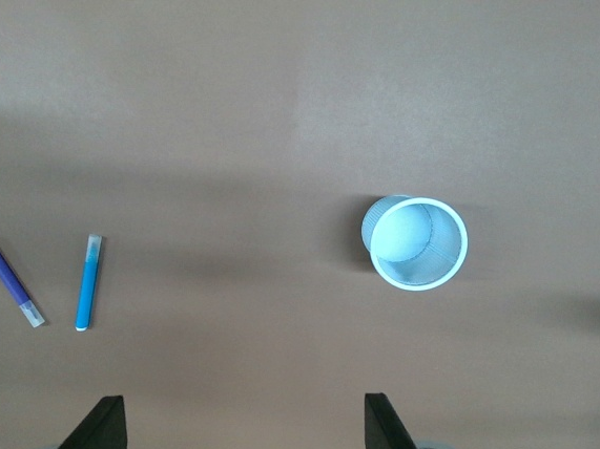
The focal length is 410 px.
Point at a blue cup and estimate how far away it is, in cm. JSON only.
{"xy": [415, 240], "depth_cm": 47.4}
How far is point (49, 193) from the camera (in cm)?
50.3
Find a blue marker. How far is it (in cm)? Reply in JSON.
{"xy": [86, 294], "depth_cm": 52.1}
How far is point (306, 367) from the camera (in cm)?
52.9
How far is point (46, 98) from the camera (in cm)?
47.4
